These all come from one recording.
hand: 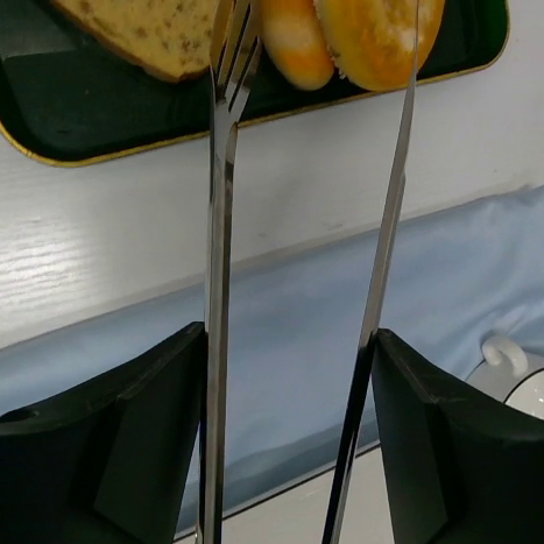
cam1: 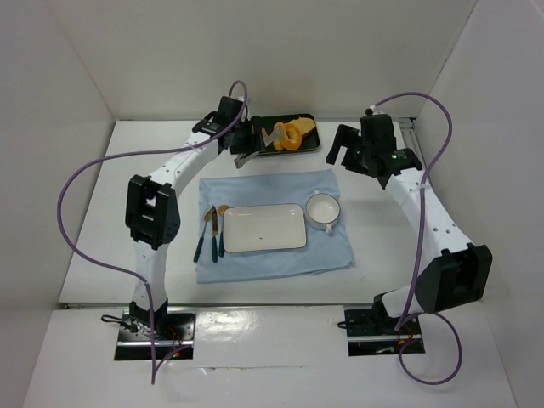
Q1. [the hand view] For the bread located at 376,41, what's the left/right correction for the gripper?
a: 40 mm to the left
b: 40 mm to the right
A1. b

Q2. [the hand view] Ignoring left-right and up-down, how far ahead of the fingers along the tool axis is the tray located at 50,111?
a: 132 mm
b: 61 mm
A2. a

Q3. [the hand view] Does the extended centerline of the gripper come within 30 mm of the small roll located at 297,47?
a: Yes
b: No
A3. a

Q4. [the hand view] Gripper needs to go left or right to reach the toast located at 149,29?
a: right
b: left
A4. b

